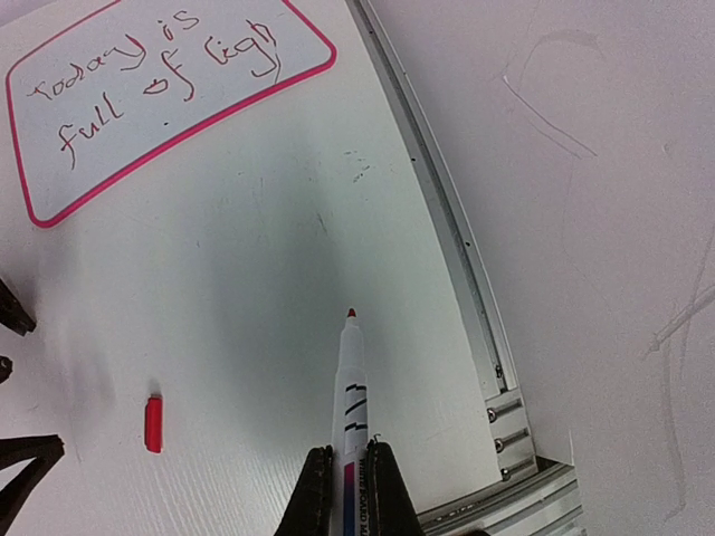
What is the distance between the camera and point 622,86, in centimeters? 15.3 centimeters
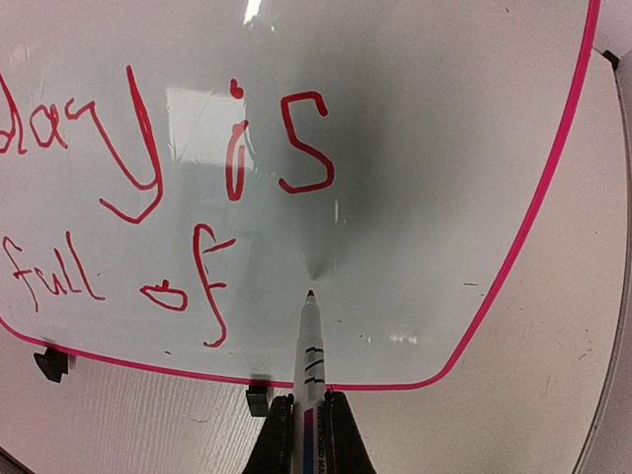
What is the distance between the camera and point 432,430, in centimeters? 23.0 centimeters
